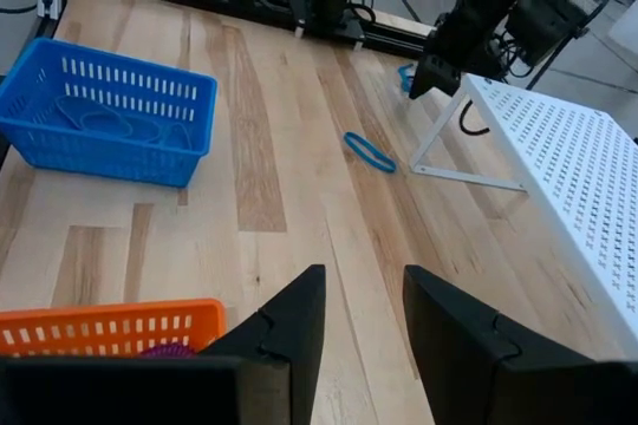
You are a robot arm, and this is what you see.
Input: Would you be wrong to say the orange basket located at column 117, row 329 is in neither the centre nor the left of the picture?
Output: yes
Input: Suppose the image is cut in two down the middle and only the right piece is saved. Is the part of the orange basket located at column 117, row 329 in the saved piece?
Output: no
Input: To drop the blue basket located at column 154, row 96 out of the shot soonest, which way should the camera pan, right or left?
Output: right
